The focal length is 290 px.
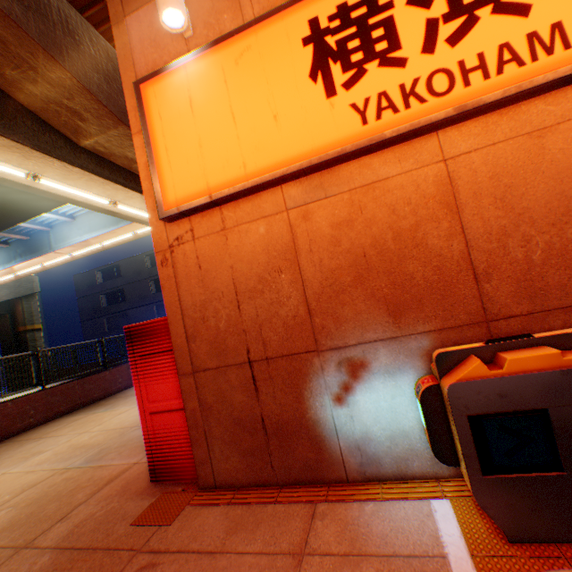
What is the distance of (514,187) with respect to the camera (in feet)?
8.04

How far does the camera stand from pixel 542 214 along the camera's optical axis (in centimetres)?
239

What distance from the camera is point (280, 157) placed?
2.83 metres

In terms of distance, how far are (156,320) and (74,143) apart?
20.5ft

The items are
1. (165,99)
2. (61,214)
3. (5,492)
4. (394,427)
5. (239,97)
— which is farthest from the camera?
(61,214)

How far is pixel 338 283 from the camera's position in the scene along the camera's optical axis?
112 inches

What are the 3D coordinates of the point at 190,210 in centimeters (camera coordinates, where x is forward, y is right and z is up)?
(314, -104, 83)

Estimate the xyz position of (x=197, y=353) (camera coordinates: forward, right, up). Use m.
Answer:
(3.29, -1.02, -0.78)

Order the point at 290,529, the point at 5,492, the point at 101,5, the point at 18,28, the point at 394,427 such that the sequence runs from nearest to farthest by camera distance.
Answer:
the point at 290,529, the point at 394,427, the point at 5,492, the point at 18,28, the point at 101,5

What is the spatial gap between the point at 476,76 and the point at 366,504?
3.73 meters

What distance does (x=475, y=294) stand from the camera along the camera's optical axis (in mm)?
2521

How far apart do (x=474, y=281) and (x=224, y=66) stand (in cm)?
327

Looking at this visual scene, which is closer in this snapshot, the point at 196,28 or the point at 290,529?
the point at 290,529

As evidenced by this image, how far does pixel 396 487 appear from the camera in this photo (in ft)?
8.49

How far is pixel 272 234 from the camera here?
120 inches

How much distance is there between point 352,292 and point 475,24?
2.45m

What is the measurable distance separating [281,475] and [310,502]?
450 millimetres

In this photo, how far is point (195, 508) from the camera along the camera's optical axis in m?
2.95

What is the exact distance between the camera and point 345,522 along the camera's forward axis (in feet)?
7.65

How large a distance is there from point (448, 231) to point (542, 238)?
0.72 metres

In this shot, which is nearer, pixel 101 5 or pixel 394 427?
pixel 394 427

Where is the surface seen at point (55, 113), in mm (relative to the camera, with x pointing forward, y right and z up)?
(6254, -5032, 3782)

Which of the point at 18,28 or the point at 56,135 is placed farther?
the point at 56,135
